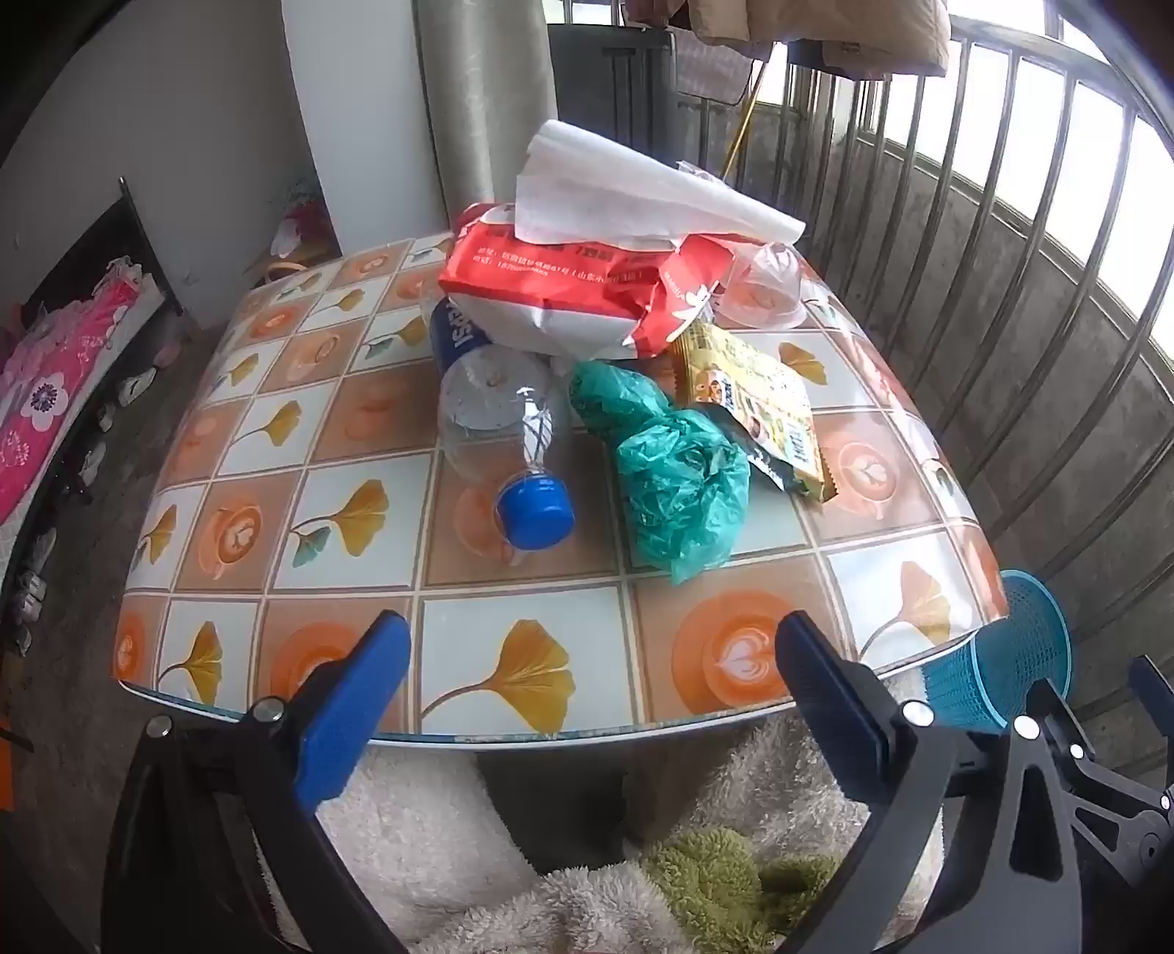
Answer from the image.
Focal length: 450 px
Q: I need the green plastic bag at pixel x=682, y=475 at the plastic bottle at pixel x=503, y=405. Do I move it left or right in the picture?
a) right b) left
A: b
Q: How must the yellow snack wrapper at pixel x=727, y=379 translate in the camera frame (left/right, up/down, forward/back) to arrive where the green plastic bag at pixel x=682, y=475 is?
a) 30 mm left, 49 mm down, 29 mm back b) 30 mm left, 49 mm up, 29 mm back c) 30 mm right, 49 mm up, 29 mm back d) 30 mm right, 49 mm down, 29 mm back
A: a
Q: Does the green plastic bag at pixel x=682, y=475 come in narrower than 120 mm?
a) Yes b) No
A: a
